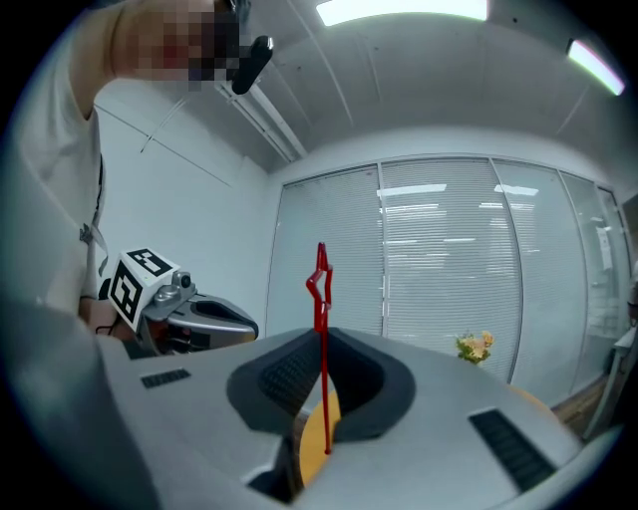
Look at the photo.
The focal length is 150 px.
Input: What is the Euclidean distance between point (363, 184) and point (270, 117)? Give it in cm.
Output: Close to 109.1 cm.
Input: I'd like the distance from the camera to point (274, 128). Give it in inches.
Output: Maybe 49.1 in.
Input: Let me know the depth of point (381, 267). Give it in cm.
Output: 102.9 cm, roughly.
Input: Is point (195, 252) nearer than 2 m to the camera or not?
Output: yes
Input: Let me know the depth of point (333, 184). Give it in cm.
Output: It's roughly 134.1 cm from the lens.
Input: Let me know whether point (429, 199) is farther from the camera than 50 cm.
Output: yes
